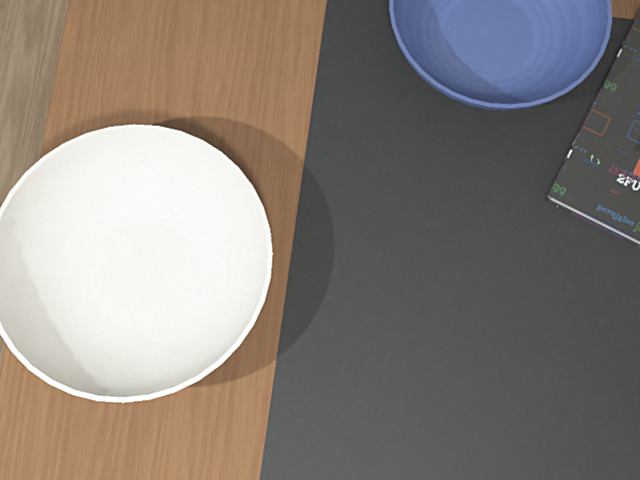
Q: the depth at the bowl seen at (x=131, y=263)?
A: 60.4 cm
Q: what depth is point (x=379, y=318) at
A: 59.7 cm
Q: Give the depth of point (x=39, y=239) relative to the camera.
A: 58.8 cm
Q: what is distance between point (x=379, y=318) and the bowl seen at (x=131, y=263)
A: 18.6 cm
